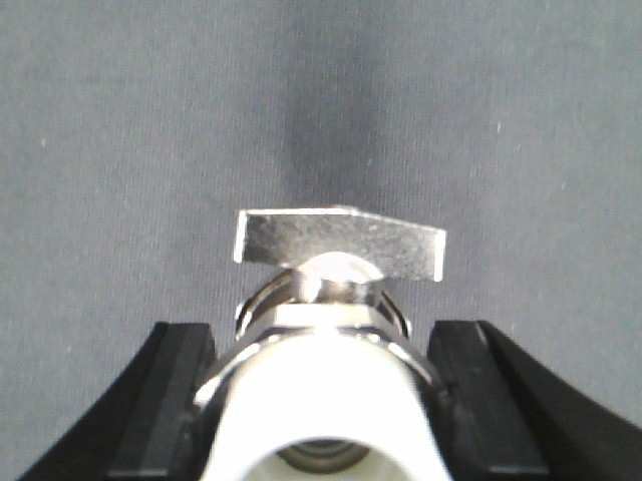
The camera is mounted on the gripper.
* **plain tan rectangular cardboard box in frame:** No
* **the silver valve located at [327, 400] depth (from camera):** 8 cm
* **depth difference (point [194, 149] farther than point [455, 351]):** 17 cm
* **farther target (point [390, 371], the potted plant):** Can't see any potted plant
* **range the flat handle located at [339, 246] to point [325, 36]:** 19 cm
